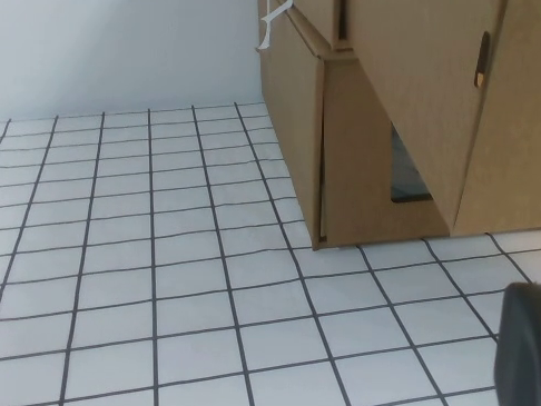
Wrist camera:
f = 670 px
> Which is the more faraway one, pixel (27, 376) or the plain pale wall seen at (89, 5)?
the plain pale wall seen at (89, 5)
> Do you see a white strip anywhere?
yes
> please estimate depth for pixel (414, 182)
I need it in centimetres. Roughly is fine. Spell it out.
forty-four centimetres
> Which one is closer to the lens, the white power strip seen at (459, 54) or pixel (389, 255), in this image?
not visible
